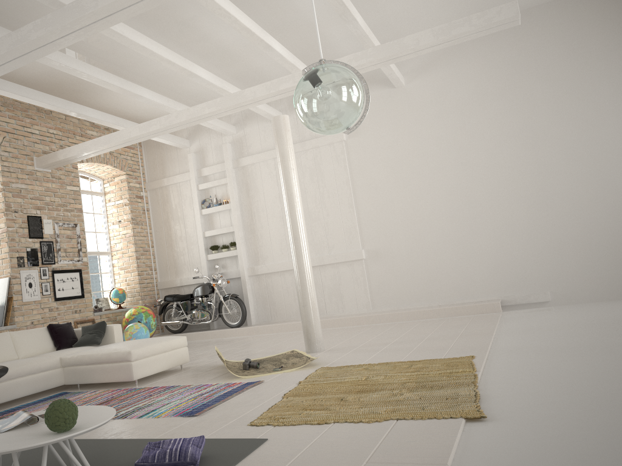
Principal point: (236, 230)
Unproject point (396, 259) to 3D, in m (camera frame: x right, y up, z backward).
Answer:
(2.85, -0.52, -9.65)

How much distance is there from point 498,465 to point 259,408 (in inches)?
78.8

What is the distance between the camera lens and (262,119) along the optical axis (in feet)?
35.9

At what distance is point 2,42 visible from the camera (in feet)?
17.3

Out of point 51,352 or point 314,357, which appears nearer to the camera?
point 314,357

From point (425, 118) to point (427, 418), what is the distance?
731cm

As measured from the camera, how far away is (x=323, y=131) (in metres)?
3.82

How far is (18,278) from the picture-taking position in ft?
28.7

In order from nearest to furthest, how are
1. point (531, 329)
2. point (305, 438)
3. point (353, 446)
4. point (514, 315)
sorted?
point (353, 446) → point (305, 438) → point (531, 329) → point (514, 315)

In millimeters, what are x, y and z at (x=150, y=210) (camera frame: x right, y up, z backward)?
(-1922, 436, -12186)

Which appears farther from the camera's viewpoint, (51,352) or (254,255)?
(254,255)

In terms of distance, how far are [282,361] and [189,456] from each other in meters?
3.63

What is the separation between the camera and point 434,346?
5.97m

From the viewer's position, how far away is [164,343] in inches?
260

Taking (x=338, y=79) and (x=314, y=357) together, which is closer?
(x=338, y=79)

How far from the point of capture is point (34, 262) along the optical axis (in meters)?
9.06

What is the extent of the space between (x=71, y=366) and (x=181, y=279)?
17.4 ft

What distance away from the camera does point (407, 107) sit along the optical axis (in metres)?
9.65

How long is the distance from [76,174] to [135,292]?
2785 mm

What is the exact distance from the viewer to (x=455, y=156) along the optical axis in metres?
9.25

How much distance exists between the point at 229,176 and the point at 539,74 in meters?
5.72

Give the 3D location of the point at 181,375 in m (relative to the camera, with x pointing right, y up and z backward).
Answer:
(-0.64, -1.73, -6.41)

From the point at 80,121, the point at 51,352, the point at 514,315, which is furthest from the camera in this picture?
the point at 80,121
